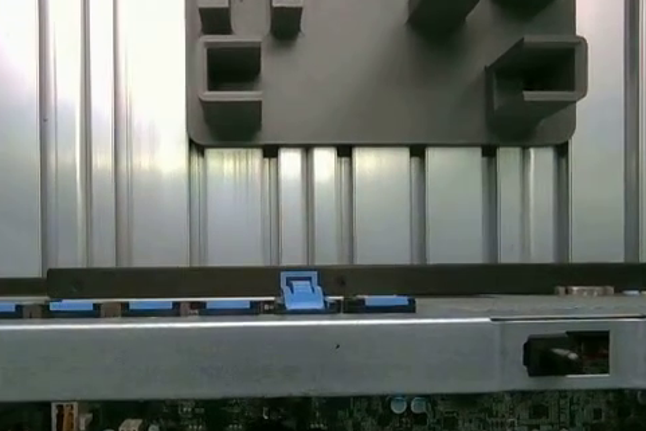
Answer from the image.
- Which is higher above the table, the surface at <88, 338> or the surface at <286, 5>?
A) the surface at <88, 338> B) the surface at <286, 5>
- A
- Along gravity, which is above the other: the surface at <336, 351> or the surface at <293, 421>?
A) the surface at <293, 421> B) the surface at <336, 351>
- B
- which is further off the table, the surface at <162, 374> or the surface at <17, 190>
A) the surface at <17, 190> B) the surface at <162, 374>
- B
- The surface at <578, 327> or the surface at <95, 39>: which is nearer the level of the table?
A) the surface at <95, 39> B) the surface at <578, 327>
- A
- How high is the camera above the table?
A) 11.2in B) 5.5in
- A
